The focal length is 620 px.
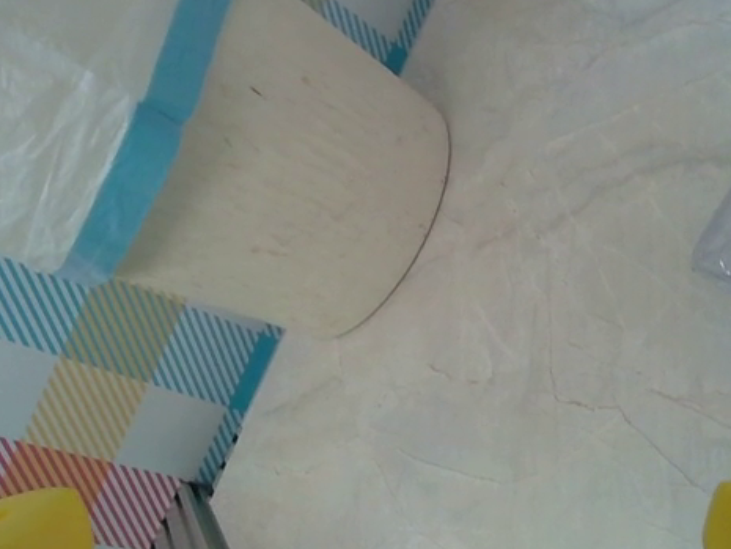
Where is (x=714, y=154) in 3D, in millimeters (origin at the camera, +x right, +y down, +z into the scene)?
(155, -53, 268)

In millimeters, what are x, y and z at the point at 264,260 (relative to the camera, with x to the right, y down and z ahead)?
(-65, -9, 401)

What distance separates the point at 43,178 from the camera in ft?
1.016

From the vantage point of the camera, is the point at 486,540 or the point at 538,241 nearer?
the point at 486,540

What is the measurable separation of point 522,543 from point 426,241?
8.66 inches

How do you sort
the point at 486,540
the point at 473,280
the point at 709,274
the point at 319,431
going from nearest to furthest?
the point at 709,274 → the point at 486,540 → the point at 473,280 → the point at 319,431

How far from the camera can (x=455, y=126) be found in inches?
18.44

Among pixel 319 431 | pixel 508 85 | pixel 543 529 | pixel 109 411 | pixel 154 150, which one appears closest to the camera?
pixel 543 529

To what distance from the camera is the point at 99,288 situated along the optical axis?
0.589 m

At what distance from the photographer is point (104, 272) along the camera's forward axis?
36.4 centimetres

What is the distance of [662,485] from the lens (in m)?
0.230

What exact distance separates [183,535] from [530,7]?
0.552 metres

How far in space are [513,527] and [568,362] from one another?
8.1 centimetres

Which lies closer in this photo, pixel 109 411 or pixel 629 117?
pixel 629 117

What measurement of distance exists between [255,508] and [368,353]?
168mm

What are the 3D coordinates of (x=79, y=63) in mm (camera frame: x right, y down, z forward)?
(-132, -97, 289)

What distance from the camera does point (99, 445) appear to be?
612 mm

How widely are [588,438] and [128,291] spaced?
18.57 inches

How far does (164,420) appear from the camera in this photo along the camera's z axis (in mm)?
637

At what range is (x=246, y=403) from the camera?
2.208 feet

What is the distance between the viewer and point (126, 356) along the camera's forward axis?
610 mm

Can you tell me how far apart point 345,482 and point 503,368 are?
0.484 feet

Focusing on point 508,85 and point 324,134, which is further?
point 508,85
